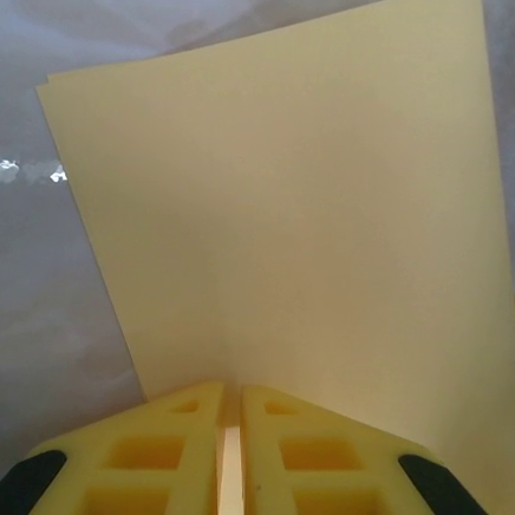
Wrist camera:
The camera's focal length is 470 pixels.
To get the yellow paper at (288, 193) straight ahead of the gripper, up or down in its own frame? Shift up.
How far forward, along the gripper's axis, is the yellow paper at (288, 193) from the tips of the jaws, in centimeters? Around 1.8 cm to go.
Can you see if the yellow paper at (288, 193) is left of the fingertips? no
